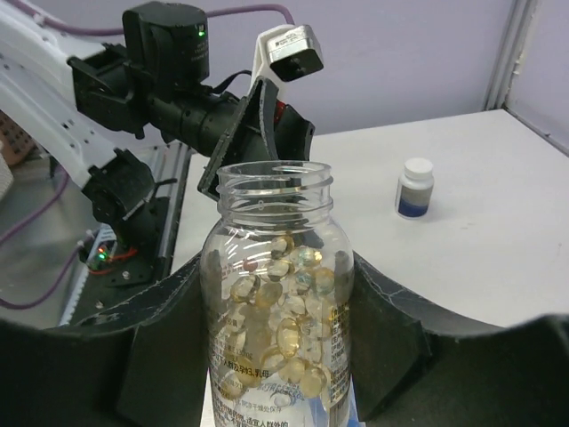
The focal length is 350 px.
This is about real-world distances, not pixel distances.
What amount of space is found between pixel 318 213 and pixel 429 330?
49mm

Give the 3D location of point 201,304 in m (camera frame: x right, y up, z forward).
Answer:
(-0.027, -0.029, 0.112)

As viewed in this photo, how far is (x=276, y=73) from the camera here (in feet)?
0.970

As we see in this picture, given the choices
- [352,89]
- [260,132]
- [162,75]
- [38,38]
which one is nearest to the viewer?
[260,132]

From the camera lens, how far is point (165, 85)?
300 mm

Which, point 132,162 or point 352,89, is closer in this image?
point 132,162

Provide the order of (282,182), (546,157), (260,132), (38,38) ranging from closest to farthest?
(282,182)
(260,132)
(38,38)
(546,157)

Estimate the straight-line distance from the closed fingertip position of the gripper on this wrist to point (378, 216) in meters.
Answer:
0.432

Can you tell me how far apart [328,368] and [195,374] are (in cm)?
4.0

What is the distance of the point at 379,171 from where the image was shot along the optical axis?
642 mm

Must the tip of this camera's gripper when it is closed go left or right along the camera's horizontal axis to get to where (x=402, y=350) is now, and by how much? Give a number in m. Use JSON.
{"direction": "right", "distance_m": 0.026}

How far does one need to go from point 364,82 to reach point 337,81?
6.2 cm

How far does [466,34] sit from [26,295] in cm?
93.0

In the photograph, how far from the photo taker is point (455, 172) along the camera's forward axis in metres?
0.617

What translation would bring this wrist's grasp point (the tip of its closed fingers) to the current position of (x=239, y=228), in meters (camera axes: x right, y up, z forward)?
(-0.012, 0.013, -0.045)

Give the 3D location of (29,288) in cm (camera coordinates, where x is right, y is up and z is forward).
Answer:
(-38.3, -11.1, 51.7)

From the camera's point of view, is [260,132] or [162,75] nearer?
[260,132]

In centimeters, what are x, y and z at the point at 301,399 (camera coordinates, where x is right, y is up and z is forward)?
(0.5, -5.4, 10.1)

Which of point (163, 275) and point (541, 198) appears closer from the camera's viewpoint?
point (163, 275)

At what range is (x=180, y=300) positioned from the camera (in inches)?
3.57

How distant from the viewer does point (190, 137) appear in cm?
31.9

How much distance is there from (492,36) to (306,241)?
0.847m

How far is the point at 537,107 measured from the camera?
0.712 metres

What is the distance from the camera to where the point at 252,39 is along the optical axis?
0.682 m

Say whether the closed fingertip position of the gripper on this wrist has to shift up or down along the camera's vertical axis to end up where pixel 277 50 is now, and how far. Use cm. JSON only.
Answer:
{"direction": "up", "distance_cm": 15.0}

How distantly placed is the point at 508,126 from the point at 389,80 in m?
0.262

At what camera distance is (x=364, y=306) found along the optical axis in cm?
10.3
